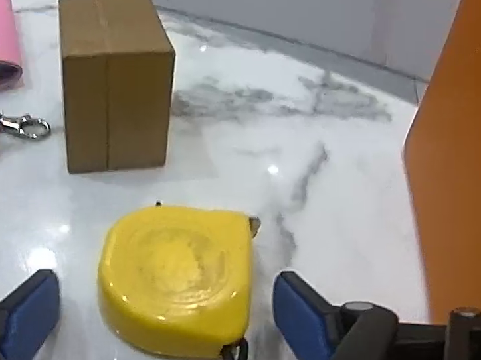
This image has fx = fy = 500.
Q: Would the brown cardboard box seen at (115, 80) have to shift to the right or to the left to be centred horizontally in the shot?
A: Right
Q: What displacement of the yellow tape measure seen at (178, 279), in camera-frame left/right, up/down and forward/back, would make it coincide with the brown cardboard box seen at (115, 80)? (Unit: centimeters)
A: 2.3 centimeters left, 6.7 centimeters up and 3.4 centimeters forward
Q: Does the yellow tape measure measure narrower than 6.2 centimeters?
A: Yes
